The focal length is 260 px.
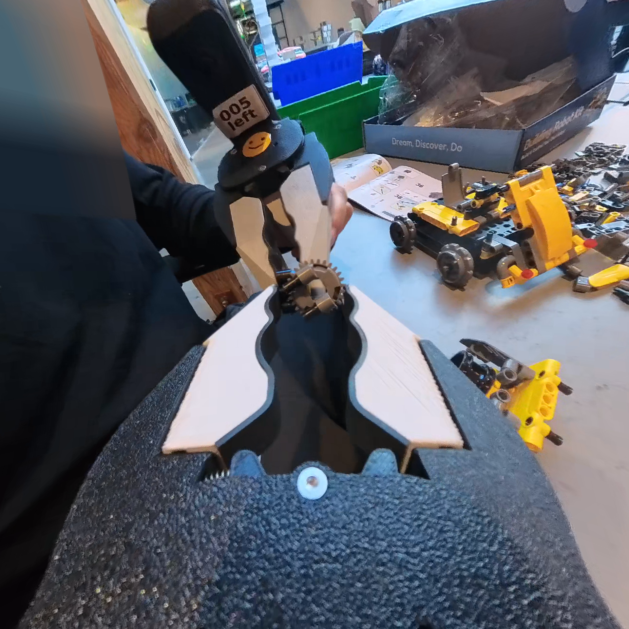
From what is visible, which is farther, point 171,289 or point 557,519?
point 171,289

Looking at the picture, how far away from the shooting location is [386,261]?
1.008ft

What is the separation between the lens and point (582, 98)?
1.219 ft

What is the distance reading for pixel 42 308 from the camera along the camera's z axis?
181mm

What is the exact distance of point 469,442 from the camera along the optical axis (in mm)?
63

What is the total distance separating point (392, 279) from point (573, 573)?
0.834ft

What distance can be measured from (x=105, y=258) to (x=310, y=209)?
0.656 ft

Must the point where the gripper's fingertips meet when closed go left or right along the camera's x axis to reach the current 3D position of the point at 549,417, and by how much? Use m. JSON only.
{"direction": "right", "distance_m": 0.122}

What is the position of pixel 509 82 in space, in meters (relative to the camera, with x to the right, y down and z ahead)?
(0.327, -0.389, 0.443)

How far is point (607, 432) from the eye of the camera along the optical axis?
0.493 ft

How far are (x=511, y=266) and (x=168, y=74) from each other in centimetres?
626.4

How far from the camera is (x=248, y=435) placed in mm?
66

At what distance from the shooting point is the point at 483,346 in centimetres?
17.7

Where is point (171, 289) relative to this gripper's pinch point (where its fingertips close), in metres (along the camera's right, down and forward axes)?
(-0.166, -0.015, 0.154)

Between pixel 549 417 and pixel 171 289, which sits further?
pixel 171 289

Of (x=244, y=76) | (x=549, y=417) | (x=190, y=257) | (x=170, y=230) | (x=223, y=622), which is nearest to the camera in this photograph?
(x=223, y=622)

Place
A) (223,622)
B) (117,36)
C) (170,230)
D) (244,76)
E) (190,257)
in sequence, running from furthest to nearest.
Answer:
(117,36)
(190,257)
(170,230)
(244,76)
(223,622)

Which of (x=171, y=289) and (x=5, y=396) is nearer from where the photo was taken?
(x=5, y=396)

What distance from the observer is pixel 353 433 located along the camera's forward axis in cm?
7.7

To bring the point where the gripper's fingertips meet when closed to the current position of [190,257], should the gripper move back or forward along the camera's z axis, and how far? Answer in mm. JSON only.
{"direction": "forward", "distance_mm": 273}

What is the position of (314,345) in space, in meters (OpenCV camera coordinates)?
(0.001, 0.034, 0.289)

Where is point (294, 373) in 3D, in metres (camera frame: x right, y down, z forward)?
(-0.022, 0.065, 0.290)

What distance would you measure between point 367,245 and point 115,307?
0.909 ft

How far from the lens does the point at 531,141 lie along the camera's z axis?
0.359 metres

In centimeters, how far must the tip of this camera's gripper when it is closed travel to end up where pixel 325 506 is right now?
11.5

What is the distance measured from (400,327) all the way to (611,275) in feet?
0.775

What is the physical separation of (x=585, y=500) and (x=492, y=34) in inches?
22.92
